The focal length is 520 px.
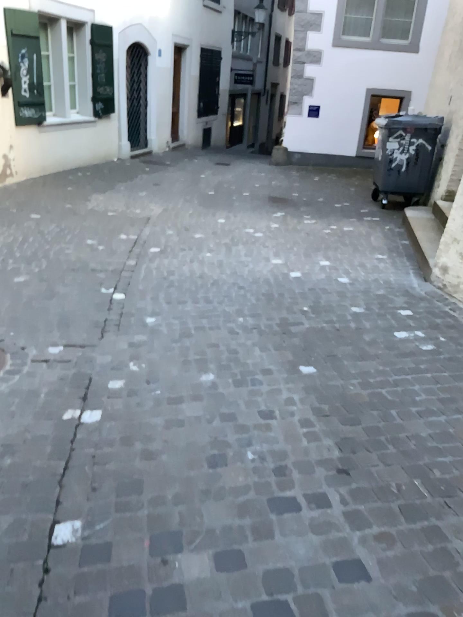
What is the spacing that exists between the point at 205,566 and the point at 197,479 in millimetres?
434

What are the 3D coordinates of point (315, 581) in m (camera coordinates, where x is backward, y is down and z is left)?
(-1.55, 0.84, -0.26)

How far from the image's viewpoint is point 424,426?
235 cm

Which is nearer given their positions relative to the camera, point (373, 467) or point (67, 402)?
point (373, 467)

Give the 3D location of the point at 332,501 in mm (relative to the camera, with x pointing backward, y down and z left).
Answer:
(-1875, 727, -372)

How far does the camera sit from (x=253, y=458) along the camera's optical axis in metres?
2.14

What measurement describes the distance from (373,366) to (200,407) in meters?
1.07

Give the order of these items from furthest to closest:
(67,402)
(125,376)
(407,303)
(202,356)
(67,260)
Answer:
(67,260), (407,303), (202,356), (125,376), (67,402)

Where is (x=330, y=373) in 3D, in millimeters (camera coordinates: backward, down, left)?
(-2881, 402, -558)

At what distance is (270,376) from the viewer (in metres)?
2.87

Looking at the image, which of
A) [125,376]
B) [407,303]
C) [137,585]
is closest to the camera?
[137,585]

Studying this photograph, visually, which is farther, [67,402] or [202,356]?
[202,356]

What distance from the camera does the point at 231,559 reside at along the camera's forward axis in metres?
1.63

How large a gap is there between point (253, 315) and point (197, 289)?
2.44 feet

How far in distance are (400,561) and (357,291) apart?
2867mm

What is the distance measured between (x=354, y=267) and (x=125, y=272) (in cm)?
217

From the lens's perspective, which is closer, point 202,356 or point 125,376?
point 125,376

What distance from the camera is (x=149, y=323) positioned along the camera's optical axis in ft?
11.9

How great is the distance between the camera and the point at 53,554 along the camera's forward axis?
164cm

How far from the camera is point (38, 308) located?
3.81m

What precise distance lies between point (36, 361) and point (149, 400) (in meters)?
0.83

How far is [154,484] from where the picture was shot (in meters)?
1.98

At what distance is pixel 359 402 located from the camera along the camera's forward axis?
256cm
